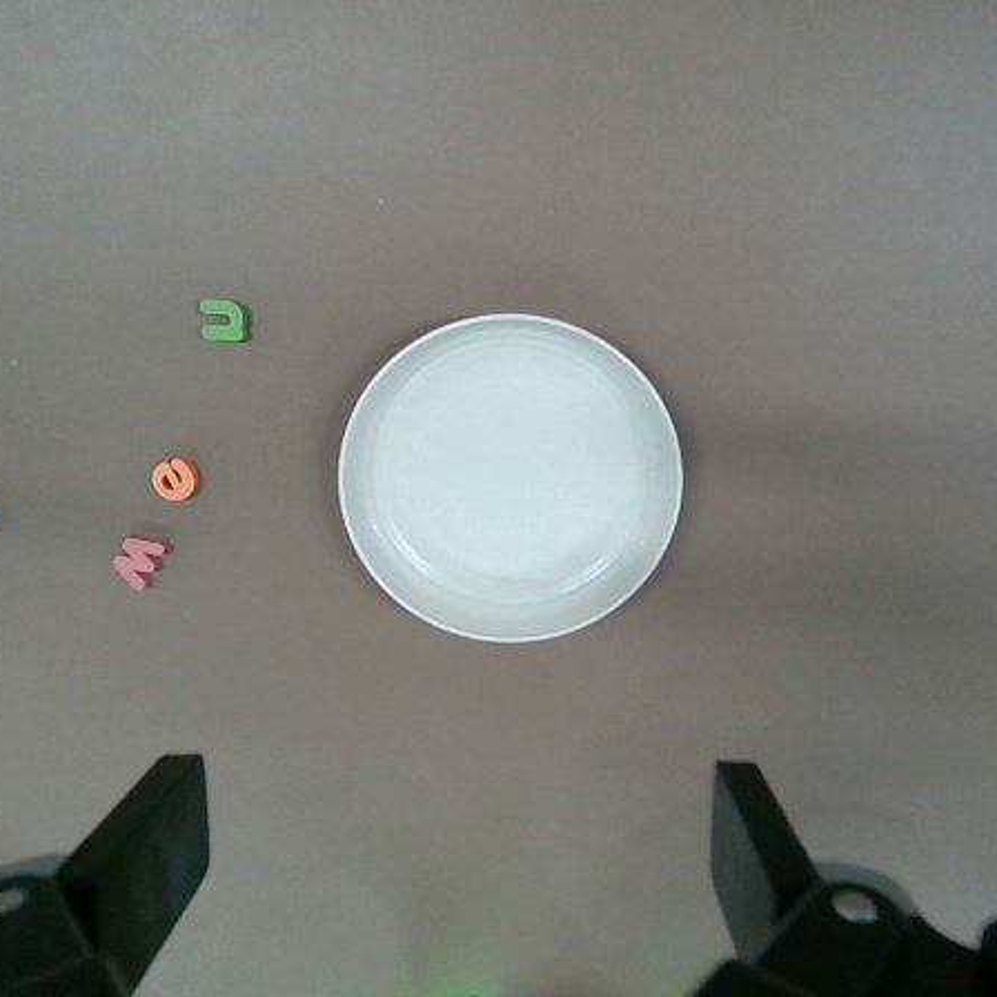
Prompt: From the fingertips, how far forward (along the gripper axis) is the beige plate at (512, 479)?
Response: Roughly 35.6 cm ahead of the tips.

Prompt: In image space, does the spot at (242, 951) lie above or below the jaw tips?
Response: In the photo, the spot at (242, 951) is below the jaw tips.

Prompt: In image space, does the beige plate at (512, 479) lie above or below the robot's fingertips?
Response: The beige plate at (512, 479) appears above the robot's fingertips in the image.

